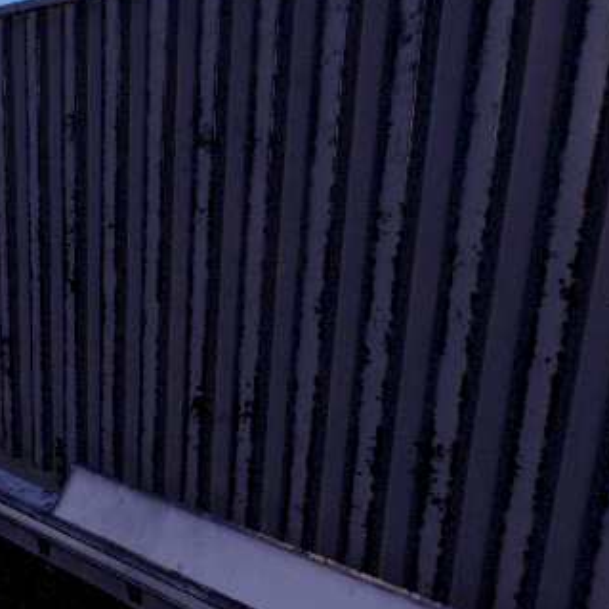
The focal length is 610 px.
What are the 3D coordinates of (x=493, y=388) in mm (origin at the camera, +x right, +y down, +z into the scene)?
(637, 297, 2205)

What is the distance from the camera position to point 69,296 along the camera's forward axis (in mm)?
3091

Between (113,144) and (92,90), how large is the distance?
311mm

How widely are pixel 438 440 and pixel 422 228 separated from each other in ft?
2.51

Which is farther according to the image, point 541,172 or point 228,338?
point 228,338

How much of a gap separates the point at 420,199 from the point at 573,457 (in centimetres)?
100

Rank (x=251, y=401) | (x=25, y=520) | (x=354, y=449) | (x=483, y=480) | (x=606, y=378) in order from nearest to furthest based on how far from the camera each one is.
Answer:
1. (x=606, y=378)
2. (x=483, y=480)
3. (x=354, y=449)
4. (x=251, y=401)
5. (x=25, y=520)

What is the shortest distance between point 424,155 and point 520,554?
55.9 inches

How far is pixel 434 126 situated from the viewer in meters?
2.21

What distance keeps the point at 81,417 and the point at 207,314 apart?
3.52 ft

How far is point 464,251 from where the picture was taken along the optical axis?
7.14 feet

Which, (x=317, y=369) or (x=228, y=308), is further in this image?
(x=228, y=308)

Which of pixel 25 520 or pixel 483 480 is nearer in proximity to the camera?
pixel 483 480

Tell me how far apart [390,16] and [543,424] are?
148 cm

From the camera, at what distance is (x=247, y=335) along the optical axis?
8.55ft

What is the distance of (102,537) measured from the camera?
9.49 ft

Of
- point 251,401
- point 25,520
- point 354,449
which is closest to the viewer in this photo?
point 354,449

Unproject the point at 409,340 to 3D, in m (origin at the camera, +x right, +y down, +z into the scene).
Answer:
(0.37, 0.14, 2.32)

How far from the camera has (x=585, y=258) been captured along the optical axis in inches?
80.0

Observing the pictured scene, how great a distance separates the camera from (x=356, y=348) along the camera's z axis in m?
2.42

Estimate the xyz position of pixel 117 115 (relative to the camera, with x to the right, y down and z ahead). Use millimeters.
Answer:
(-885, -879, 2816)

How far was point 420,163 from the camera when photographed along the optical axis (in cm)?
224

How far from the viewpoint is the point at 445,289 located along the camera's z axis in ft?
7.28
